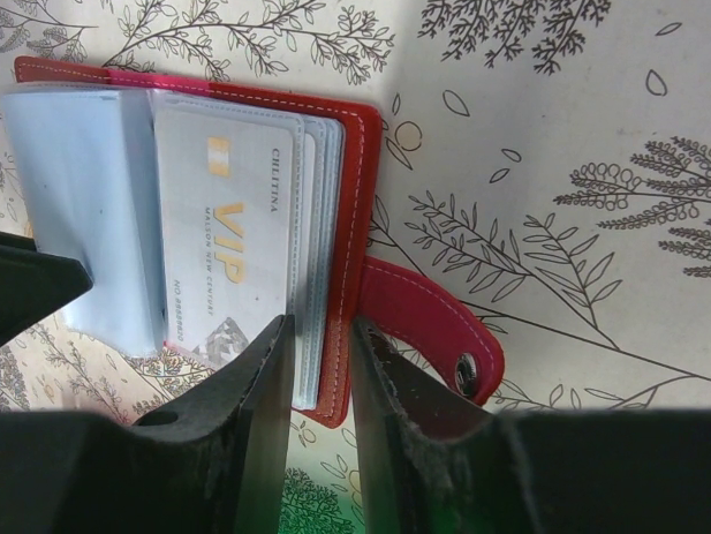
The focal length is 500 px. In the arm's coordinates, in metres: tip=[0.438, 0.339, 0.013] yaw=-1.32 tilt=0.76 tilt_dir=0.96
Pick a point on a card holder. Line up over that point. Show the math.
Card holder: at (375, 288)
Where the gripper would land: (323, 322)
Error right in the picture ≈ 0.015 m
Error up in the picture ≈ 0.013 m
Picture right, in the arm's axes = (cos(yaw), sin(yaw)) = (cos(-1.32), sin(-1.32)) = (0.248, -0.969)
Picture up, in the arm's axes = (-sin(yaw), cos(yaw)) = (0.969, 0.248)
Move = error right · picture right + error up · picture up = 0.015 · (0.248, -0.969) + 0.013 · (0.969, 0.248) = (0.016, -0.011) m
Goal = tip + move = (0.438, 0.339) + (0.016, -0.011) = (0.454, 0.328) m
Length of the move = √(0.016² + (-0.011)²) = 0.019 m
Lined up to begin with (within 0.02 m)? 0.019 < 0.02, so yes
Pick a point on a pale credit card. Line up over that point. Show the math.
Pale credit card: at (226, 156)
Where the gripper would land: (323, 322)
Error right in the picture ≈ -0.031 m
Error up in the picture ≈ 0.049 m
Picture right, in the arm's axes = (cos(yaw), sin(yaw)) = (cos(-1.32), sin(-1.32)) = (0.248, -0.969)
Picture up, in the arm's axes = (-sin(yaw), cos(yaw)) = (0.969, 0.248)
Move = error right · picture right + error up · picture up = -0.031 · (0.248, -0.969) + 0.049 · (0.969, 0.248) = (0.040, 0.042) m
Goal = tip + move = (0.438, 0.339) + (0.040, 0.042) = (0.478, 0.381) m
Length of the move = √(0.040² + 0.042²) = 0.058 m
Lined up to begin with (within 0.02 m)? 0.058 ≥ 0.02, so no
